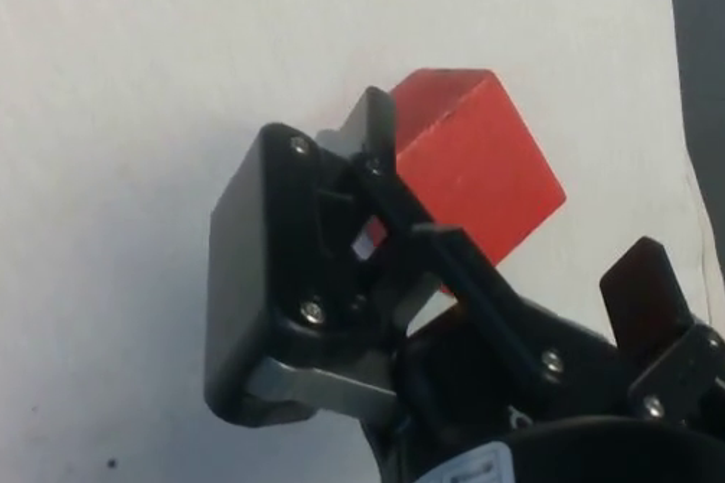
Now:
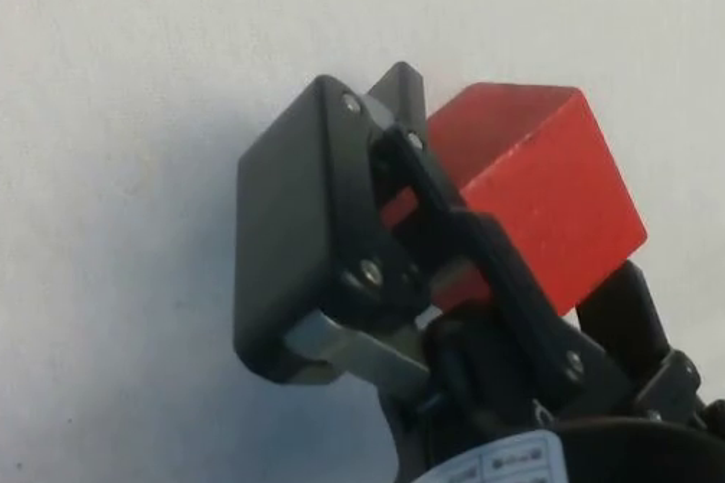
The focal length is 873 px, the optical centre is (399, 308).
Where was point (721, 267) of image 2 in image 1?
[670, 225]
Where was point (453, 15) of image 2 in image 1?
[394, 16]
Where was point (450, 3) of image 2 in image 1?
[391, 7]
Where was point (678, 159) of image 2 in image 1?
[618, 129]
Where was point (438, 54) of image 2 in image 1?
[384, 50]
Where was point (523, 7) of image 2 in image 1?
[458, 5]
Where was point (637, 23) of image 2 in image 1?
[567, 11]
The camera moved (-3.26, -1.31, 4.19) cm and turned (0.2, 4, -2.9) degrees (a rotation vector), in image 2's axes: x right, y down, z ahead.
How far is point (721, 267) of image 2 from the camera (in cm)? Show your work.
Match in image 1: (670, 225)
Lens distortion: small
Corrected for the turn = (670, 225) rotated by (-0.2, -4, 2.9) degrees = (608, 242)
Parallax in x = 608 − 721 = -113 px
Pixels from centre = 608 − 399 = 209 px
Depth = (focal length × move right − pixels from centre × move ahead) ÷ parallax = (873 × (-3.26) − 209 × 4.19) ÷ (-113) = (-2845.98 − 875.71) ÷ (-113) = -3721.69 ÷ (-113) = 32.9 cm
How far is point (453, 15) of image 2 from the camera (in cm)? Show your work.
Match in image 1: (394, 16)
Lens distortion: small
Corrected for the turn = (394, 16) rotated by (-0.2, -4, 2.9) degrees = (348, 17)
Parallax in x = 348 − 453 = -105 px
Pixels from centre = 348 − 399 = -51 px
Depth = (focal length × move right − pixels from centre × move ahead) ÷ parallax = (873 × (-3.26) − (-51) × 4.19) ÷ (-105) = (-2845.98 − (-213.69)) ÷ (-105) = -2632.29 ÷ (-105) = 25.1 cm
